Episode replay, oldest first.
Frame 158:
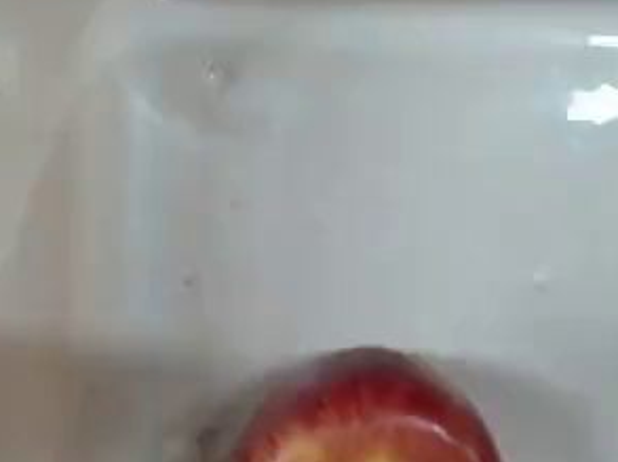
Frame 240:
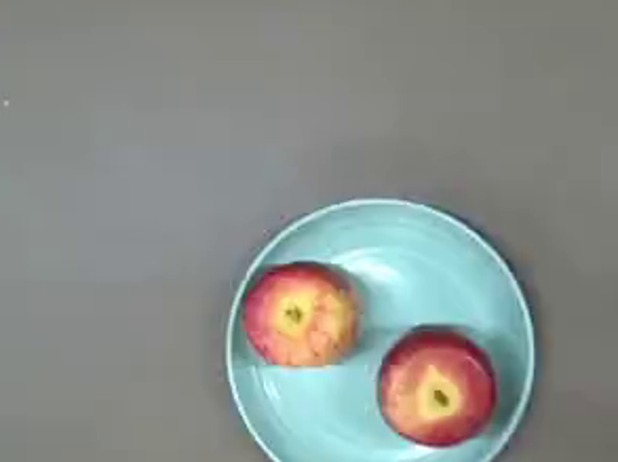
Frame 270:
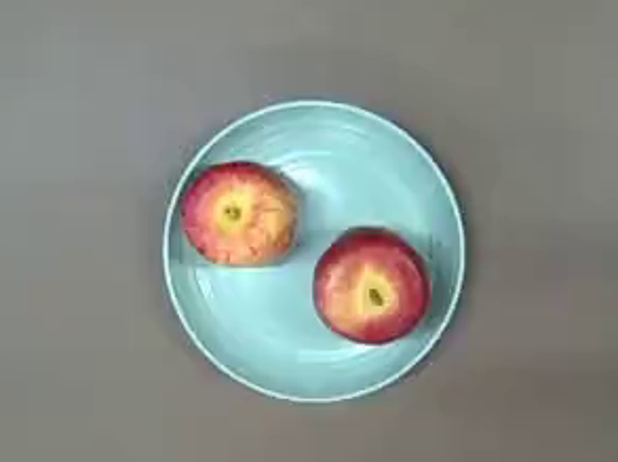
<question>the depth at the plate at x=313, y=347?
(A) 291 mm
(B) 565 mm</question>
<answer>B</answer>
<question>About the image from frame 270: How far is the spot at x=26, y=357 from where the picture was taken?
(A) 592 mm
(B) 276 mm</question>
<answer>A</answer>
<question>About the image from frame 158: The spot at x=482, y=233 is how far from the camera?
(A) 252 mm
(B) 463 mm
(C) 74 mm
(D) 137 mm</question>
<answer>A</answer>
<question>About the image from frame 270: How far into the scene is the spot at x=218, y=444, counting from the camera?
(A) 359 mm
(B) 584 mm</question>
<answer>B</answer>
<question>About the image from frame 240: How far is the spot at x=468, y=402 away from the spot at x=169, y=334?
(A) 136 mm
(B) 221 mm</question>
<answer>B</answer>
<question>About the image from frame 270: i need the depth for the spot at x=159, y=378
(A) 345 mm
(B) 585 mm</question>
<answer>B</answer>
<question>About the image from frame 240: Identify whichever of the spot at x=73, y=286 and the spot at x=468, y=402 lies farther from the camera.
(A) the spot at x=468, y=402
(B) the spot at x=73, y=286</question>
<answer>B</answer>
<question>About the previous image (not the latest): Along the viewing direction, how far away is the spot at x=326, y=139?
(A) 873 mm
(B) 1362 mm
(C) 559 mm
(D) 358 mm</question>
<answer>C</answer>
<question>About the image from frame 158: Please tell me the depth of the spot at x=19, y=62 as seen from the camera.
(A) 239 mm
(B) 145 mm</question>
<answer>A</answer>
